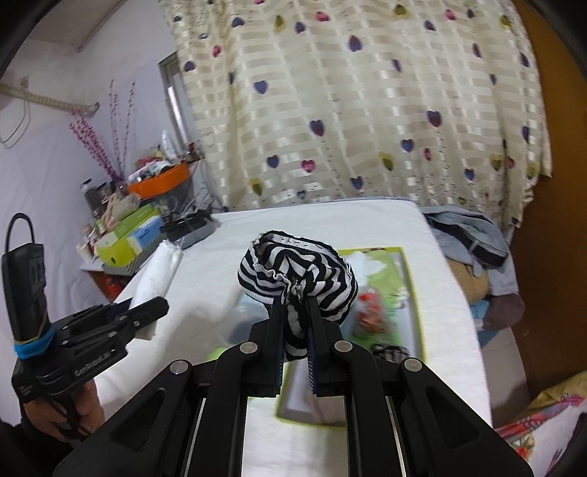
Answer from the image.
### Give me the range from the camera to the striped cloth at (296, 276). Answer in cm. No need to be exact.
The range from the camera to the striped cloth at (296, 276) is 12 cm.

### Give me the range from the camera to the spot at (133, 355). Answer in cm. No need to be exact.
The range from the camera to the spot at (133, 355) is 31 cm.

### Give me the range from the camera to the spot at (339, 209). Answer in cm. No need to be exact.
The range from the camera to the spot at (339, 209) is 58 cm.

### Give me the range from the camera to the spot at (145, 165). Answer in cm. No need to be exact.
The range from the camera to the spot at (145, 165) is 81 cm.

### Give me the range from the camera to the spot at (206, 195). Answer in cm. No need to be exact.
The range from the camera to the spot at (206, 195) is 96 cm.

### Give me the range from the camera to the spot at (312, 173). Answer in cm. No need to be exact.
The range from the camera to the spot at (312, 173) is 77 cm.

